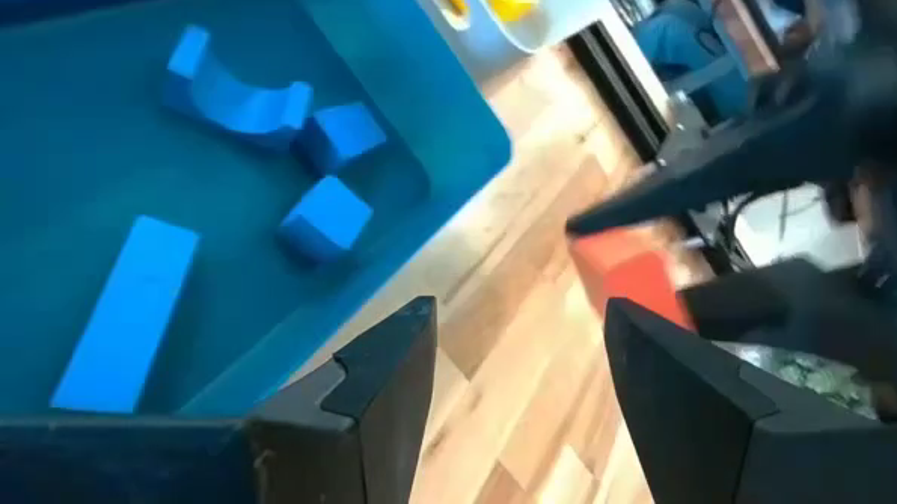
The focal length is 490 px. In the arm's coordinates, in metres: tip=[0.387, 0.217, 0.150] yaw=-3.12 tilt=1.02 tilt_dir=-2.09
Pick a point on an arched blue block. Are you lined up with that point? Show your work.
Arched blue block: pixel (260, 113)
Where the gripper would land if it went straight down: (278, 404)
Gap right in the image ≈ -0.041 m
Gap up in the image ≈ 0.136 m
Image right, in the arm's axes = (cos(yaw), sin(yaw)) = (cos(-3.12), sin(-3.12)) = (-1.000, -0.022)
Image up, in the arm's axes = (-sin(yaw), cos(yaw)) = (0.022, -1.000)
Move = gap right * image right + gap up * image up = -0.041 * (-1.000, -0.022) + 0.136 * (0.022, -1.000) = (0.044, -0.135) m
New position = tip + move = (0.387, 0.217) + (0.044, -0.135) = (0.431, 0.082) m
Length of the move = sqrt(0.044^2 + (-0.135)^2) = 0.142 m
Lined up (within 0.02 m)? 0.142 >= 0.02, so no
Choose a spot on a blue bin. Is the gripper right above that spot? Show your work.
Blue bin: pixel (317, 21)
Where the gripper would land if it went straight down: (278, 404)
Gap right in the image ≈ -0.021 m, ignoring height (the point only appears right of the landing spot because of the viewpoint)
Gap up in the image ≈ 0.233 m
Image right, in the arm's axes = (cos(yaw), sin(yaw)) = (cos(-3.12), sin(-3.12)) = (-1.000, -0.022)
Image up, in the arm's axes = (-sin(yaw), cos(yaw)) = (0.022, -1.000)
Move = gap right * image right + gap up * image up = -0.021 * (-1.000, -0.022) + 0.233 * (0.022, -1.000) = (0.026, -0.233) m
New position = tip + move = (0.387, 0.217) + (0.026, -0.233) = (0.413, -0.016) m
Length of the move = sqrt(0.026^2 + (-0.233)^2) = 0.234 m
Lined up (within 0.02 m)? 0.234 >= 0.02, so no
